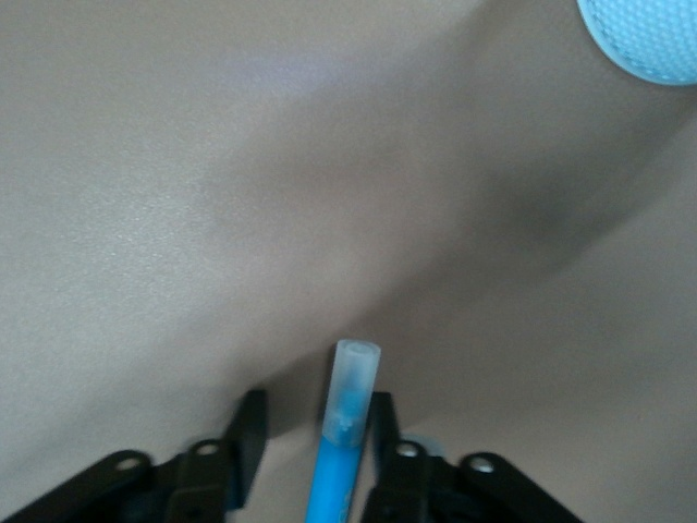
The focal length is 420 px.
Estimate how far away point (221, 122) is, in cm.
13.8
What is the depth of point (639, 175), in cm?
14.9
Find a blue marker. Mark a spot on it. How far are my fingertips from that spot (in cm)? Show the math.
Where the fingertips would meet: pixel (323, 416), depth ≈ 16.4 cm
Blue marker: pixel (356, 360), depth ≈ 14.5 cm
Ahead = object depth - fingertip depth = 14.5 - 16.4 = -1.9 cm
Right of the fingertips ≈ 1.3 cm
Down from the fingertips ≈ -2.7 cm
Total distance = √(ahead² + right² + down²) = √((-1.9)² + 1.3² + (-2.7)²) = 3.5 cm
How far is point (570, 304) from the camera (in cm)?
15.6
